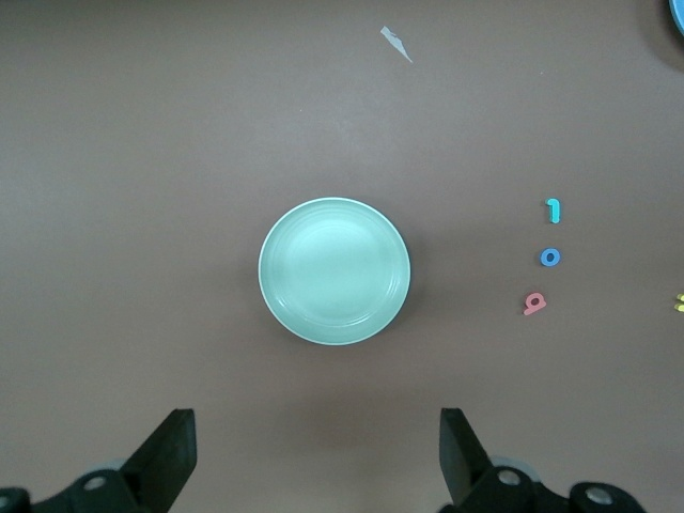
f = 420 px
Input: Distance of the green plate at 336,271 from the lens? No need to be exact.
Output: The green plate at 336,271 sits about 0.56 metres away.
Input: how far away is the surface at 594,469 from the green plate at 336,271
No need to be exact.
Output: About 0.49 metres, straight-line.
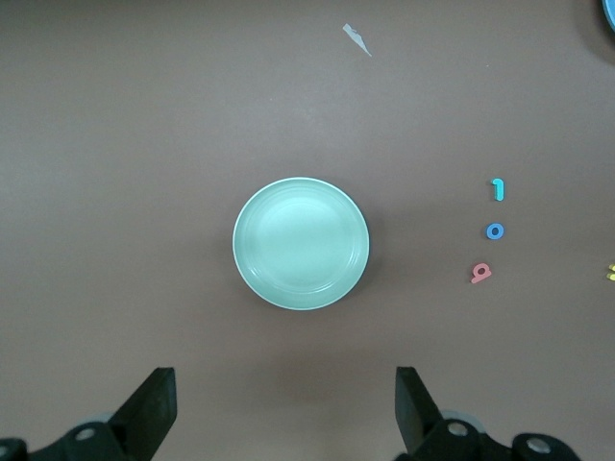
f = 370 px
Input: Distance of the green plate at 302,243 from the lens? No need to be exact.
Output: The green plate at 302,243 sits about 0.56 metres away.
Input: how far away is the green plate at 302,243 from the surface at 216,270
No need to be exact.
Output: About 0.14 metres, straight-line.
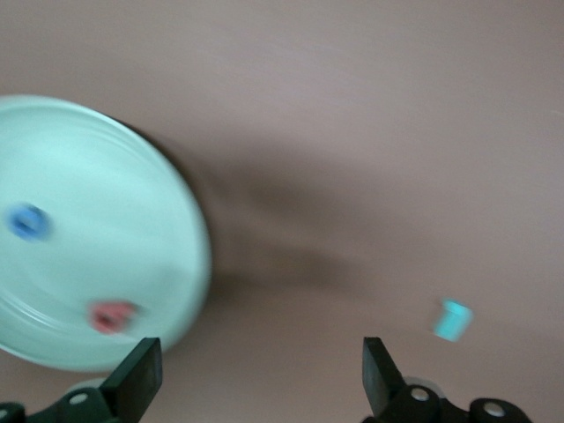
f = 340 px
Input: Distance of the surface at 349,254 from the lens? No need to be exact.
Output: The surface at 349,254 sits about 0.26 metres away.
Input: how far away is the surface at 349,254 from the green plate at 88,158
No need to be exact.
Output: About 0.20 metres, straight-line.
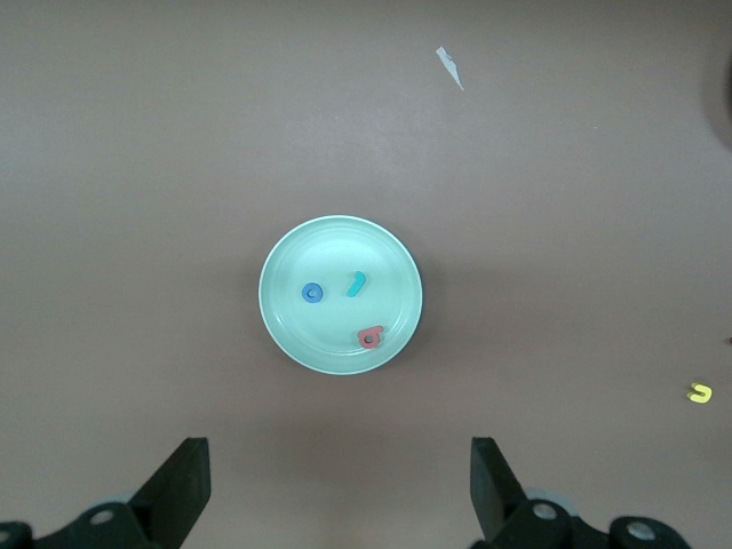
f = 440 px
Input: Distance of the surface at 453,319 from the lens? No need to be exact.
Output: The surface at 453,319 sits about 0.56 metres away.
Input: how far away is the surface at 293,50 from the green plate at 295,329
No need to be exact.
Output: About 0.33 metres, straight-line.
